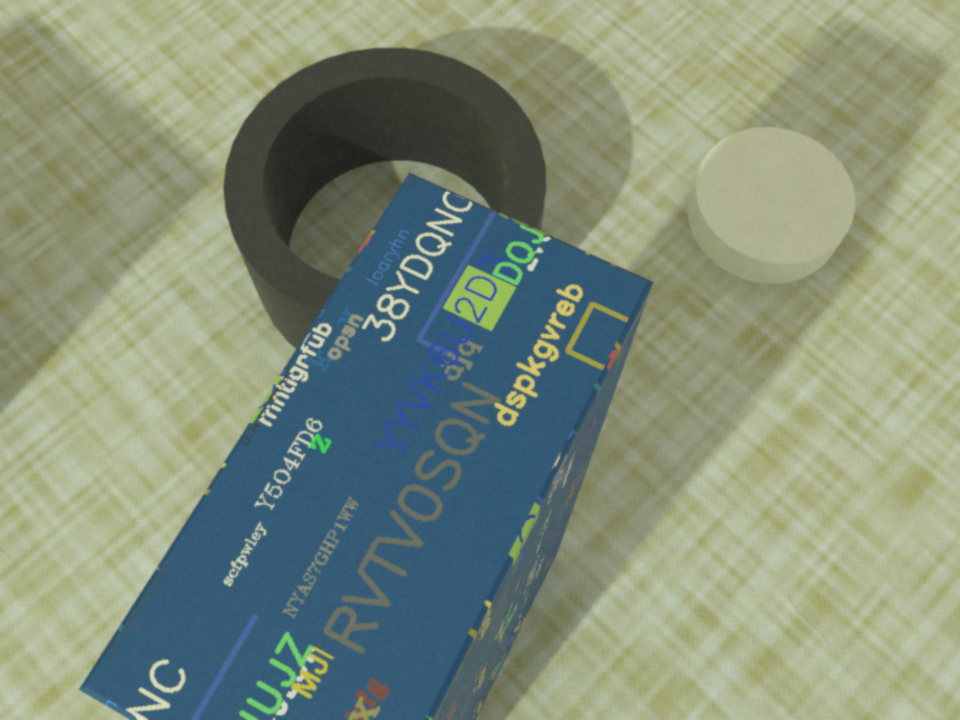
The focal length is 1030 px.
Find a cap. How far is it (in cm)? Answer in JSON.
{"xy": [770, 205], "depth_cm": 35.4}
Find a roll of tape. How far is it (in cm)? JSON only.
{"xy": [358, 131], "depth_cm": 35.7}
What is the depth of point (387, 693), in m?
0.127
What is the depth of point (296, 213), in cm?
36.4
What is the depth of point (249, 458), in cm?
13.9
